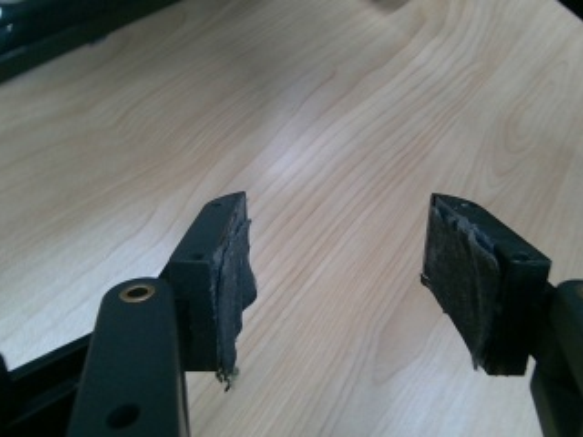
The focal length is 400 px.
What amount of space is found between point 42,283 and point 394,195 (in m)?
0.181

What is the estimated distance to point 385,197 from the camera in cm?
23.1

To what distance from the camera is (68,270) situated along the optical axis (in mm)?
163

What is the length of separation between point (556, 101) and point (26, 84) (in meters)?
0.389

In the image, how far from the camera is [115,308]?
67 millimetres

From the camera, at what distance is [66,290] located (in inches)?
6.28

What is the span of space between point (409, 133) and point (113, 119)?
0.586 feet

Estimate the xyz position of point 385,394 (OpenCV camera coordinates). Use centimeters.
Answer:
(4.3, 8.1, 18.0)

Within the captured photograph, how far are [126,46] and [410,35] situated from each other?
214 millimetres

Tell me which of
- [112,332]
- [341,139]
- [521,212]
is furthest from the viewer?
[521,212]

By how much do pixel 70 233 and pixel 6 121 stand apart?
6.5cm

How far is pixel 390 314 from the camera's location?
199mm

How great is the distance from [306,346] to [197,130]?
0.408ft

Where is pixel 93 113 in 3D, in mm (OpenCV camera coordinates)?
(-99, -52, 198)

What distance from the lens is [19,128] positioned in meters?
0.183

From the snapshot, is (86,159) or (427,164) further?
(427,164)

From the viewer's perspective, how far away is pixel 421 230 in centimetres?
22.9

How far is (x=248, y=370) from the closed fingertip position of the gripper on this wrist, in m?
0.089

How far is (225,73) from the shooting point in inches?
9.28

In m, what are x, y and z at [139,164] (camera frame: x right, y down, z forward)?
(-0.074, -0.026, 0.194)

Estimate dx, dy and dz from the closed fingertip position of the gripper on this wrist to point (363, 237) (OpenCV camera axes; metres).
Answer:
(0.027, 0.008, 0.103)

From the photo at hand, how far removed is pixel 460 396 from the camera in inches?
7.50

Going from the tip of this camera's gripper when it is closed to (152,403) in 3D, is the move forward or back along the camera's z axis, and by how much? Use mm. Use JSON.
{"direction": "back", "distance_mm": 62}

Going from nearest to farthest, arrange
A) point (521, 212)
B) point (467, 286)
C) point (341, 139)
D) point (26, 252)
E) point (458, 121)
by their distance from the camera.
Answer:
point (467, 286) < point (26, 252) < point (341, 139) < point (521, 212) < point (458, 121)

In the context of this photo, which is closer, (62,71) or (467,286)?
(467,286)

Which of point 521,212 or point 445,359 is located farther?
point 521,212

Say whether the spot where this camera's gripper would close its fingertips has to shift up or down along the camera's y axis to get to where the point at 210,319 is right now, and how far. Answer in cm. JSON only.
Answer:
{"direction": "down", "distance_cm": 1.8}
